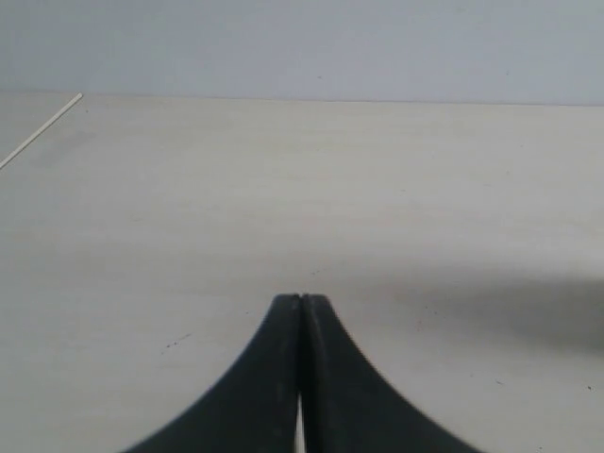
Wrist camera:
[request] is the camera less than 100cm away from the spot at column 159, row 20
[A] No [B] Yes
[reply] [B] Yes
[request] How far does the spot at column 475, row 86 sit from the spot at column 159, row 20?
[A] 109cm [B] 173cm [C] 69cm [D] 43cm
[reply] [D] 43cm
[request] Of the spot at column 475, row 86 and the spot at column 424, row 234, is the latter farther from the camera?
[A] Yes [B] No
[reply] [B] No
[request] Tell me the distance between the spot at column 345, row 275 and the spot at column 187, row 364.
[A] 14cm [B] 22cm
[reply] [A] 14cm
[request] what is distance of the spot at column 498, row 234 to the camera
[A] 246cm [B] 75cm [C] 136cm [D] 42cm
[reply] [D] 42cm
